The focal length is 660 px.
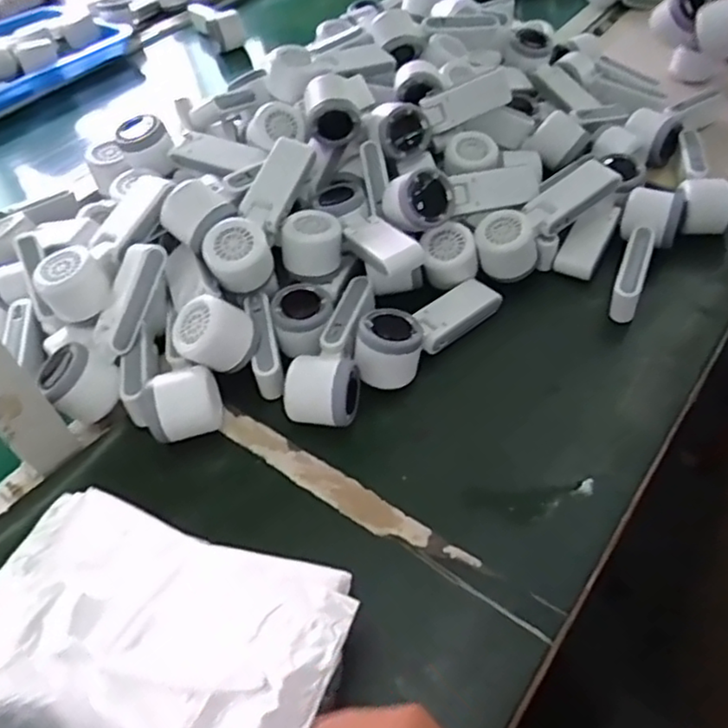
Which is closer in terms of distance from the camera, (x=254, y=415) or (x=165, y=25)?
(x=254, y=415)

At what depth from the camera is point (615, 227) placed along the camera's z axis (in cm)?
68.8

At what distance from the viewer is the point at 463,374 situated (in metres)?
0.606

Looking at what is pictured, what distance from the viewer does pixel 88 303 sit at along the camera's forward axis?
61.3cm

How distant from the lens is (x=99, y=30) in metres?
1.164

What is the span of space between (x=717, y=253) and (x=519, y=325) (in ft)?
0.821

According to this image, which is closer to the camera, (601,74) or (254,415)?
(254,415)

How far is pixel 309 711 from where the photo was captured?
0.405m

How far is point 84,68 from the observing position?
1.118 metres

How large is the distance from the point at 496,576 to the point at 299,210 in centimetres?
40.5

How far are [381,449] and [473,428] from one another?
0.082 meters

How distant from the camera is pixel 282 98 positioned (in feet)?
2.491

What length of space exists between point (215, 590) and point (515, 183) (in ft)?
1.558

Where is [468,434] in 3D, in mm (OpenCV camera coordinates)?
(89, 59, 561)

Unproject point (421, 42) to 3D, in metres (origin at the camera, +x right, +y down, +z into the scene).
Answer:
(0.074, -0.414, 0.839)

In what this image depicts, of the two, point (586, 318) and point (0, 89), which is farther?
point (0, 89)

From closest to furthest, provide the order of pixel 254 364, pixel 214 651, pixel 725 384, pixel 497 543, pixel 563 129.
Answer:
pixel 214 651, pixel 497 543, pixel 254 364, pixel 563 129, pixel 725 384

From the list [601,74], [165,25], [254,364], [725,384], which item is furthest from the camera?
[165,25]

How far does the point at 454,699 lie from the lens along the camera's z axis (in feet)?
1.446

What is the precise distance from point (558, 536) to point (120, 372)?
1.298 feet

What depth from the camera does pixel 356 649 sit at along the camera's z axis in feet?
1.501

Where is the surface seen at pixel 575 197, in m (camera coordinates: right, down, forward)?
(0.216, -0.170, 0.663)

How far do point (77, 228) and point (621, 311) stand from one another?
556 millimetres
